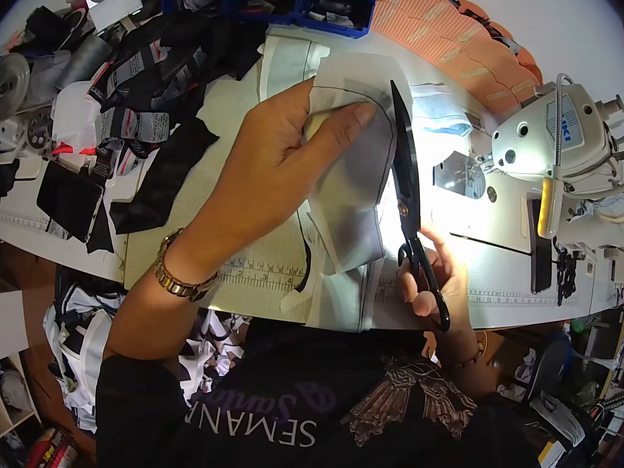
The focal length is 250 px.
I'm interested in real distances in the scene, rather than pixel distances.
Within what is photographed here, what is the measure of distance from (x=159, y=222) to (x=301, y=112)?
0.642 ft

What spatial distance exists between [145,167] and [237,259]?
0.511 feet

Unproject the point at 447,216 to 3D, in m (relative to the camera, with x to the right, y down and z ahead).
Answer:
(0.173, -0.025, 0.285)

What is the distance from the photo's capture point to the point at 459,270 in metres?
0.202

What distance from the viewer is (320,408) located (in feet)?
0.561

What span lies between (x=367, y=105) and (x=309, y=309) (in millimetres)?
201

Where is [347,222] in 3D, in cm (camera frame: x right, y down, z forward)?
(3.1, -1.0, 21.5)

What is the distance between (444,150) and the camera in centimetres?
28.9

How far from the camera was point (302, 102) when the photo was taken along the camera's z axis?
0.116 m

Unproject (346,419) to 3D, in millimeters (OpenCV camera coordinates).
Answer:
(30, 159, 170)

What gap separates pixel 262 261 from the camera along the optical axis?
250 mm

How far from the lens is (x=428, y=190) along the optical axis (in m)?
0.283

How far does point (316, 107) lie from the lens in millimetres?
121

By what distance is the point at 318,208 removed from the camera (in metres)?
0.209

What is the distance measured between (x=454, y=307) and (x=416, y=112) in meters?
0.244

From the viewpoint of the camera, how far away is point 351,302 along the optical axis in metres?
0.251

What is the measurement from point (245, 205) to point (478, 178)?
1.073 feet

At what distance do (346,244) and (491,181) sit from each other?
266mm
